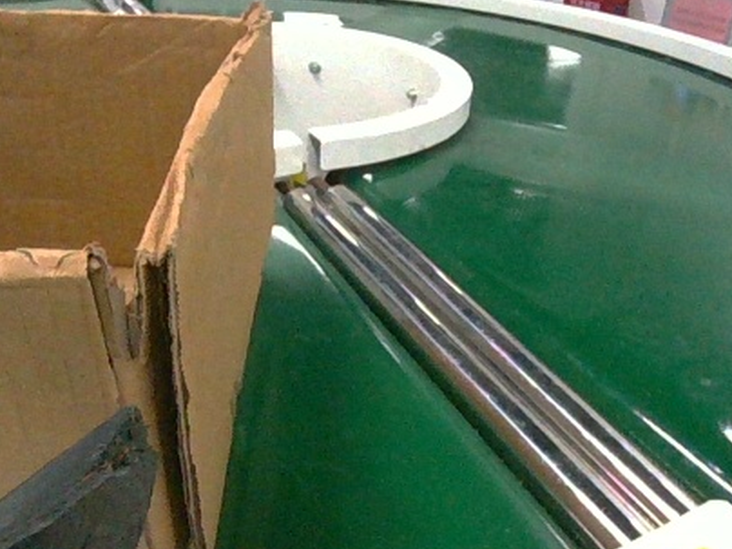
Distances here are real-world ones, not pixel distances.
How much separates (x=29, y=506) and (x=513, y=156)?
2.678 ft

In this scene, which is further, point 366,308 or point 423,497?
point 366,308

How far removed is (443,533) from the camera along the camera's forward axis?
379 mm

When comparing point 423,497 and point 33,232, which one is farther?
point 33,232

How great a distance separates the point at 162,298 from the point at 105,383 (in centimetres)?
2.7

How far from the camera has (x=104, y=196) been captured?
1.672ft

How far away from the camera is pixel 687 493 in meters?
0.40

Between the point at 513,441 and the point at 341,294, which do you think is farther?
the point at 341,294

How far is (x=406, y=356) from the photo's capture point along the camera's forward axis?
514mm

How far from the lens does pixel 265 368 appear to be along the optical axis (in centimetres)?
49.3

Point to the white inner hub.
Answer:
(357,95)

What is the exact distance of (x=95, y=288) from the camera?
181 mm

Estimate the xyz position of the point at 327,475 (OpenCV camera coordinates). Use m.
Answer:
(-0.022, 0.113, 0.410)

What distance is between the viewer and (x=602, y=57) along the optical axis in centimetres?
126.6

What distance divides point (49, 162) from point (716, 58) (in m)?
1.12

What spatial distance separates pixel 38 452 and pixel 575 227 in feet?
1.93

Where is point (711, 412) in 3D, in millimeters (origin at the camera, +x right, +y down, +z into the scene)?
(225, 90, 471)

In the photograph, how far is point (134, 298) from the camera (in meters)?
0.20
